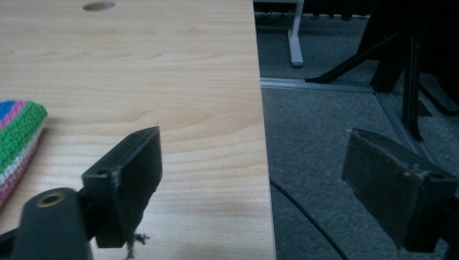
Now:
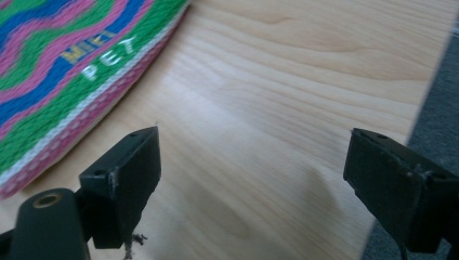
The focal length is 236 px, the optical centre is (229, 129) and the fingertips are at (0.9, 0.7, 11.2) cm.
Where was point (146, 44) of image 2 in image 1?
out of view
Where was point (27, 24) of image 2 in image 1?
out of view
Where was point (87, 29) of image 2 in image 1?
out of view
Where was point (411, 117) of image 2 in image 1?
[263, 149]
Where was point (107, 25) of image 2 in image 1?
out of view
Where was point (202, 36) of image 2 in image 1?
[67, 152]
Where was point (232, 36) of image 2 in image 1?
[98, 142]
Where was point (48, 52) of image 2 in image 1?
out of view
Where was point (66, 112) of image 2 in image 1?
out of view
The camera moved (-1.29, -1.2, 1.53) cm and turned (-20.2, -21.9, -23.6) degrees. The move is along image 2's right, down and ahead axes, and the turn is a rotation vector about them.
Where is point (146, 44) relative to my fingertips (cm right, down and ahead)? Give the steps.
Same point in image 1: out of view, so can't triangulate
Depth by eye ≈ 14.0 cm
Right of the camera = (x - centre x) × depth / focal length = (146 - 229) × 14.0 / 236 = -4.9 cm
Down from the camera = (y - centre y) × depth / focal length = (44 - 129) × 14.0 / 236 = -5.0 cm
Offset = (right, down, depth) - fingertips = (-4.9, -5.0, 14.0) - (0.9, 0.7, 11.2) = (-5.8, -5.7, 2.8) cm
Would the fingertips close on that exact spot? no
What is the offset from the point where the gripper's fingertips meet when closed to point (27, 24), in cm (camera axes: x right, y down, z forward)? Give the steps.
Same point in image 1: out of view, so can't triangulate
Depth by eye ≈ 15.0 cm
Right of the camera = (x - centre x) × depth / focal length = (27 - 229) × 15.0 / 236 = -12.8 cm
Down from the camera = (y - centre y) × depth / focal length = (24 - 129) × 15.0 / 236 = -6.7 cm
Offset = (right, down, depth) - fingertips = (-12.8, -6.7, 15.0) - (0.9, 0.7, 11.2) = (-13.7, -7.4, 3.8) cm
Would the fingertips close on that exact spot? no
